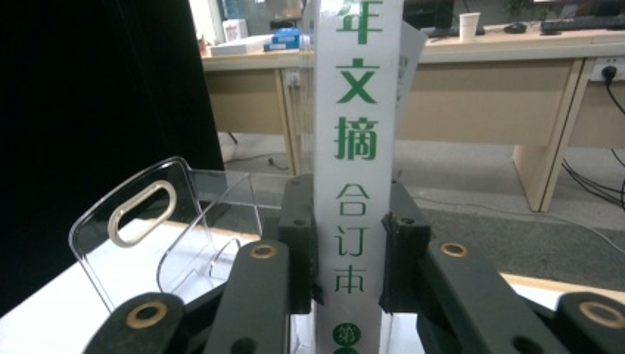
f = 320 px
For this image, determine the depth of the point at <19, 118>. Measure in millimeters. ~1018 mm
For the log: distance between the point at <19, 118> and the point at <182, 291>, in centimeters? ~116.3 cm
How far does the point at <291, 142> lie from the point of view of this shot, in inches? ~66.9 in
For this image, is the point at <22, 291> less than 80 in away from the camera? yes
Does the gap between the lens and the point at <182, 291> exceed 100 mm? yes
